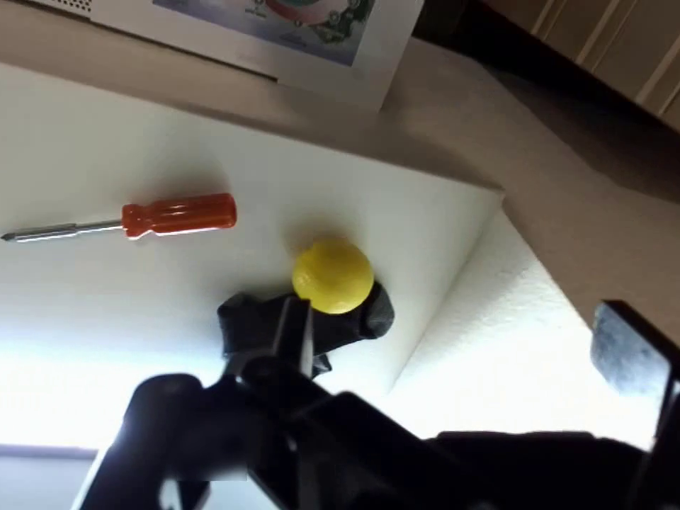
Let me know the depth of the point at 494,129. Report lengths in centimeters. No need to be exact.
67 cm.
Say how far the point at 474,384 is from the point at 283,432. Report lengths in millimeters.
426 mm.
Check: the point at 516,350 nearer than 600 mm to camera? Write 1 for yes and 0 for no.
1
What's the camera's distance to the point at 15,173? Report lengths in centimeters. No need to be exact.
40 cm.
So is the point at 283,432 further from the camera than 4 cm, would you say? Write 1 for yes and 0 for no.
1
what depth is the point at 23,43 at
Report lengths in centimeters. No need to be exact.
40 cm.
